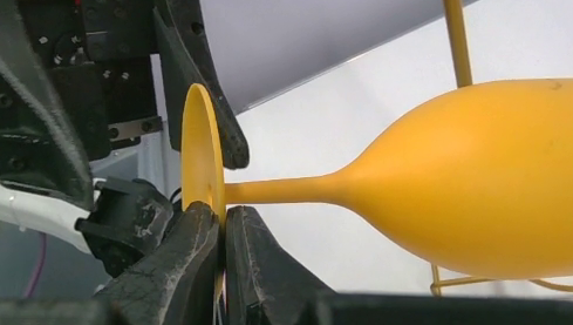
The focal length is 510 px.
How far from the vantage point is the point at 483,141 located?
173 millimetres

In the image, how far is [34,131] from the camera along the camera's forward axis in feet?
0.683

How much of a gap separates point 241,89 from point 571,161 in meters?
0.646

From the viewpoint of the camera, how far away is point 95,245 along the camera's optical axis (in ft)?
1.596

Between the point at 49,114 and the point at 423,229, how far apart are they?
14.4cm

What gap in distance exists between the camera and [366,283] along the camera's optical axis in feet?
1.638

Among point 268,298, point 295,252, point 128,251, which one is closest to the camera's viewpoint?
point 268,298

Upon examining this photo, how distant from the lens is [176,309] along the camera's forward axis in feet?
0.248

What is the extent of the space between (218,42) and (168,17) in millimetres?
487

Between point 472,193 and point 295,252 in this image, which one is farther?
point 295,252

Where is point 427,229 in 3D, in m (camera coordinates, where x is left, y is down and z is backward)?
(-0.046, 0.022, -0.175)

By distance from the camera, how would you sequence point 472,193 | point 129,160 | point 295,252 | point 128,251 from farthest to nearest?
point 129,160 → point 295,252 → point 128,251 → point 472,193

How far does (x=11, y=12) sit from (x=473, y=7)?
0.637 metres

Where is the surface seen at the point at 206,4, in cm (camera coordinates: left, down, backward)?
(10.9, -21.5, -67.7)

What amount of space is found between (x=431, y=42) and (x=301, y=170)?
248mm

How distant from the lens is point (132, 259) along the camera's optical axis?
19.13 inches

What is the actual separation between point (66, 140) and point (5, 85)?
0.181 ft

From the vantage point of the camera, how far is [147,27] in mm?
261

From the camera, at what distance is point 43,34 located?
0.767 feet

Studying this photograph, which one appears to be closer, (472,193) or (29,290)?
(472,193)

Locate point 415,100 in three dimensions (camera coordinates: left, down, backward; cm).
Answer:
(-15.4, -7.6, -63.2)

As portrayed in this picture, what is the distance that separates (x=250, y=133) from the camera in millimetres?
703

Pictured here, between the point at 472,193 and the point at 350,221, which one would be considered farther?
the point at 350,221
